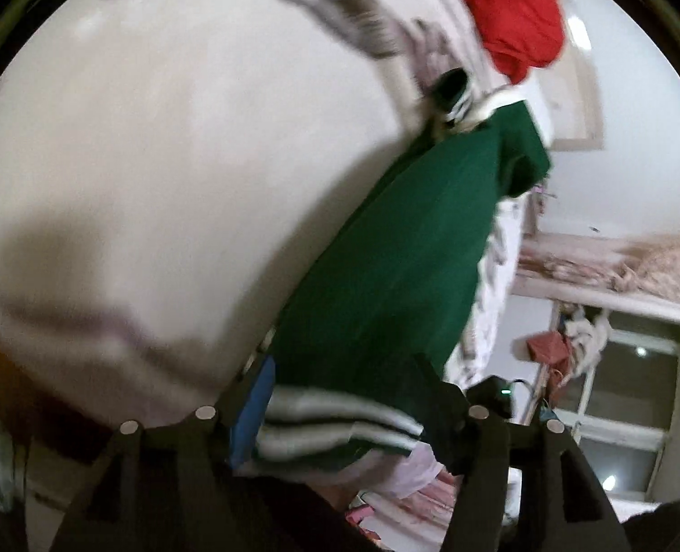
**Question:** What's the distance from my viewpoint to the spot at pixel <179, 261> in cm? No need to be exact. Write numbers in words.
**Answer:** thirteen centimetres

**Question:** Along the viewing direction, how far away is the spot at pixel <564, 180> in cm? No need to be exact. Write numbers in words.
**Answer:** one hundred thirty-five centimetres

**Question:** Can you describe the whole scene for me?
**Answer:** A dark green piece of clothing with white stripes lies on a pale, cream-coloured surface, with black gripper parts at the bottom of the view. A bright red item and other fabrics are nearby. In the background there are pale walls, a shelf or ledge with pinkish fabric, and a window with dark panes.

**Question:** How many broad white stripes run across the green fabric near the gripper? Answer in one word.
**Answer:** Two

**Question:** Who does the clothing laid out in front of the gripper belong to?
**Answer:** I can't tell from the photo who owns it.

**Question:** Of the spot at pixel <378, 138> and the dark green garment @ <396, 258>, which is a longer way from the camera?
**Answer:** the spot at pixel <378, 138>

